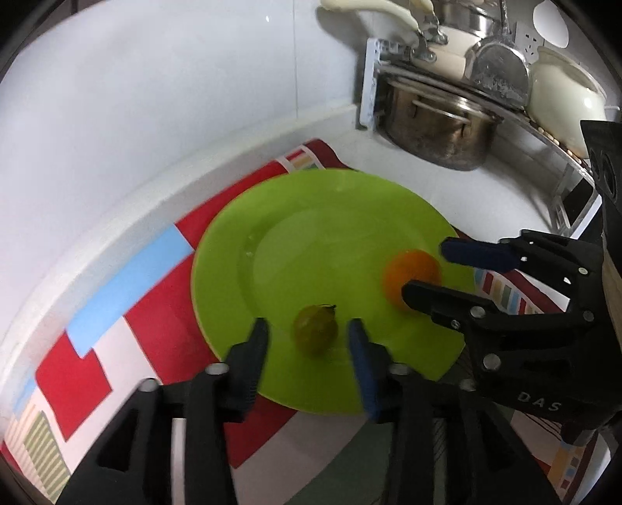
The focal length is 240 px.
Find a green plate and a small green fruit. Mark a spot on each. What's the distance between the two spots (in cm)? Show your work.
Green plate: at (310, 237), depth ≈ 20.2 cm
Small green fruit: at (316, 328), depth ≈ 13.7 cm
Difference in the image plane ≈ 6.0 cm
Depth difference = 20.2 - 13.7 = 6.5 cm
Distance = √(difference in the image plane² + depth difference²) = √(6.0² + 6.5²) = 8.8 cm
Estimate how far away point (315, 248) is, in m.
0.196
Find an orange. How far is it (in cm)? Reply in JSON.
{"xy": [411, 265], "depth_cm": 15.2}
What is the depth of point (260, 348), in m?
0.093
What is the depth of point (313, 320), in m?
0.138
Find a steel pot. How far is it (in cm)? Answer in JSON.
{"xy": [439, 127], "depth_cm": 24.7}
